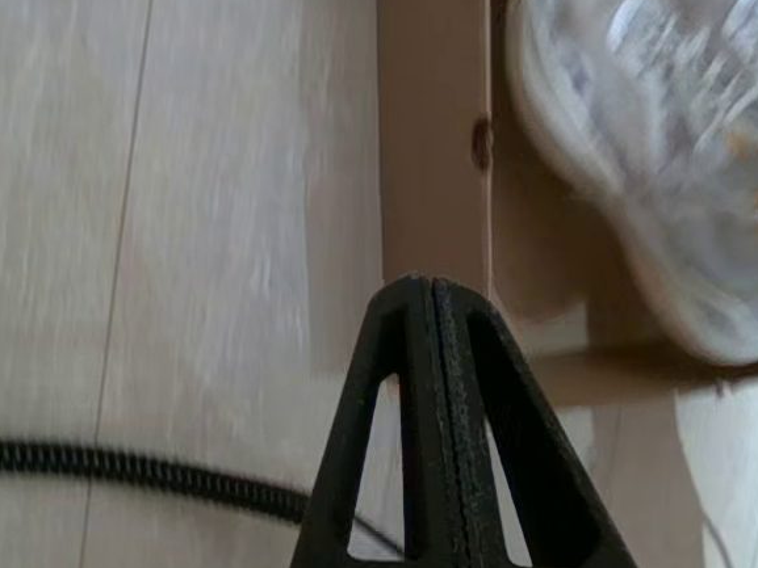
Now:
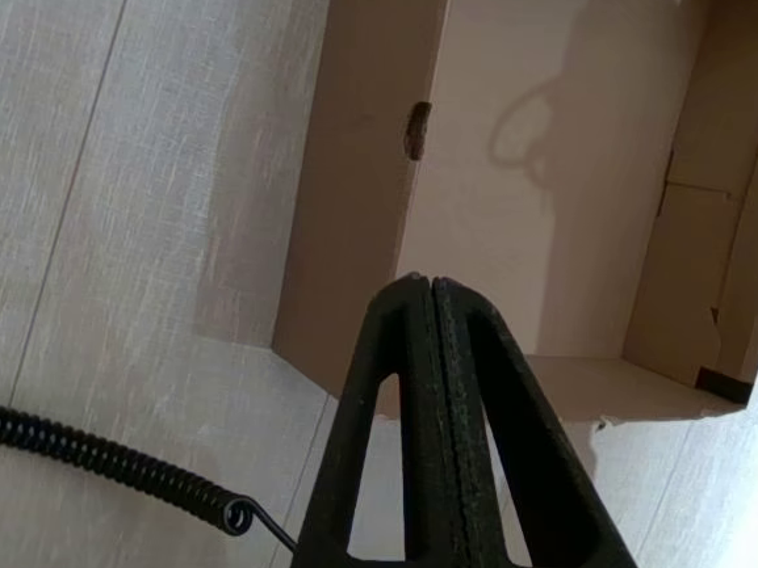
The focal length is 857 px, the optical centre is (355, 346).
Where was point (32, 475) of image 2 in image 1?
[126, 509]
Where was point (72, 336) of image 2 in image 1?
[144, 369]
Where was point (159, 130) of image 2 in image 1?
[196, 162]
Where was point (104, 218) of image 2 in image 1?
[157, 253]
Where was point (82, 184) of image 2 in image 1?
[131, 224]
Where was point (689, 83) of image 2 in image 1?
hidden
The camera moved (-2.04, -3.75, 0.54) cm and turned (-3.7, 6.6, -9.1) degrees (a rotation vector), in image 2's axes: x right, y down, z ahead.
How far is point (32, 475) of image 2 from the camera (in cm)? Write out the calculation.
In image 1: (126, 509)
Lens distortion: small
With the camera's turn undone = (126, 509) rotated by (3.7, -6.6, 9.1) degrees = (0, 411)
Shift in y = 411 - 475 = -64 px
Pixels from centre = 411 - 346 = 65 px
Depth = (focal length * move down - pixels from centre * move ahead) / shift = (857 * (-3.75) - 65 * 0.54) / (-64) = (-3213.75 - 35.1) / (-64) = -3248.85 / (-64) = 50.8 cm
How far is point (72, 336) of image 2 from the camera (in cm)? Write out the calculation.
In image 1: (144, 369)
Lens distortion: small
With the camera's turn undone = (144, 369) rotated by (3.7, -6.6, 9.1) degrees = (39, 271)
Shift in y = 271 - 336 = -65 px
Pixels from centre = 271 - 346 = -75 px
Depth = (focal length * move down - pixels from centre * move ahead) / shift = (857 * (-3.75) - (-75) * 0.54) / (-65) = (-3213.75 - (-40.5)) / (-65) = -3173.25 / (-65) = 48.8 cm
